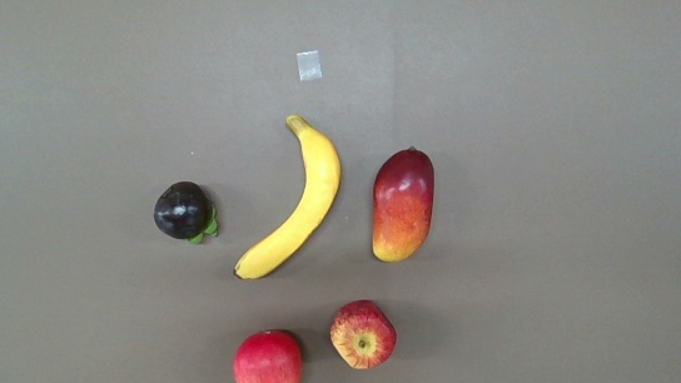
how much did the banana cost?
can't tell from the photo
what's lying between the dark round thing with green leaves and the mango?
the banana is between them.
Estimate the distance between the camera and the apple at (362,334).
The camera is 51.0 cm from the apple at (362,334).
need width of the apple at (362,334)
Just about 6.4 cm.
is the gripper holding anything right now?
no, nothing that i can see
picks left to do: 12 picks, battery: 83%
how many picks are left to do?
12 picks
